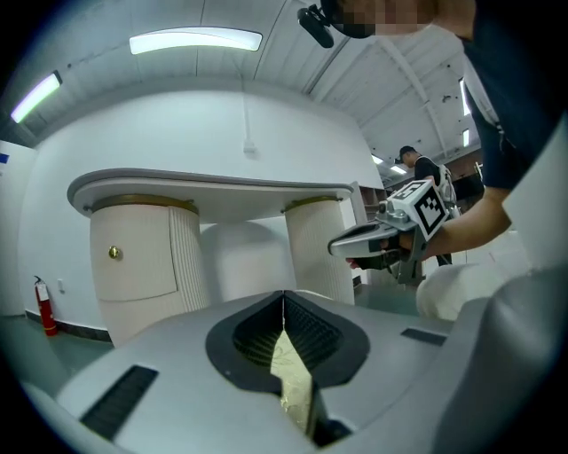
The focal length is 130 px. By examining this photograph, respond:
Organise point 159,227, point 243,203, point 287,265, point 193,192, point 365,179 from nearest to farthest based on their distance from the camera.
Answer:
point 159,227 → point 193,192 → point 243,203 → point 287,265 → point 365,179

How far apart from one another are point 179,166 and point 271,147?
0.728 m

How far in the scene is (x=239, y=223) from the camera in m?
0.865

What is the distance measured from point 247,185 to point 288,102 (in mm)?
1661

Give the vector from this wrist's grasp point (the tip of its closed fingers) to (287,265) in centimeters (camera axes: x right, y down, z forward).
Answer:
(2.1, 24.0, 83.6)

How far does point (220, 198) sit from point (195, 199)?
7.8 centimetres

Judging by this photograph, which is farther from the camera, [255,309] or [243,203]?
[243,203]

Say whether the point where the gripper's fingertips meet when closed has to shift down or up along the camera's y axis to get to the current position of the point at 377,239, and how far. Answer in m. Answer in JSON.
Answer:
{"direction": "up", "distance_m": 0.032}

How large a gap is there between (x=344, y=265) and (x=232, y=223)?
2.308 ft

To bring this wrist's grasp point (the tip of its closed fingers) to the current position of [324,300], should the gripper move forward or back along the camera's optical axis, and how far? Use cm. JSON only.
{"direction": "back", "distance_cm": 2.4}

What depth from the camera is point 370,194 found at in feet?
4.556

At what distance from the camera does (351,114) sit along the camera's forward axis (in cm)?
190.5

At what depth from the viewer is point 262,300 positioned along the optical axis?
92 mm

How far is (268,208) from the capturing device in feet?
2.118

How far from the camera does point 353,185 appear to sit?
1288 mm

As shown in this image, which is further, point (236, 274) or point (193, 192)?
point (236, 274)

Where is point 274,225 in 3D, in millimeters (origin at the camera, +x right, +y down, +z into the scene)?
(-67, 4, 960)

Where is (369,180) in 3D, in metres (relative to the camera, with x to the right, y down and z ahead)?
(1.169, -0.613, 1.601)

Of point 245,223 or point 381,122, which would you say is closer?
point 245,223

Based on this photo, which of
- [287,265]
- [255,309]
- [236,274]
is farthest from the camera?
[287,265]

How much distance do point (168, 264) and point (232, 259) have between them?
1.801ft

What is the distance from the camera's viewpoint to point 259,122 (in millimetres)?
1056

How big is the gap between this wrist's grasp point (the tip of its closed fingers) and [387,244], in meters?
0.159

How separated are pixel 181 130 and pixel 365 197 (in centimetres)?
188.5

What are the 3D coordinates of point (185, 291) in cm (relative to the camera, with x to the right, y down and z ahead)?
(-27.6, 18.5, 30.2)

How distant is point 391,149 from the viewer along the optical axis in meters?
2.944

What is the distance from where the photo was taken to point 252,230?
89.0cm
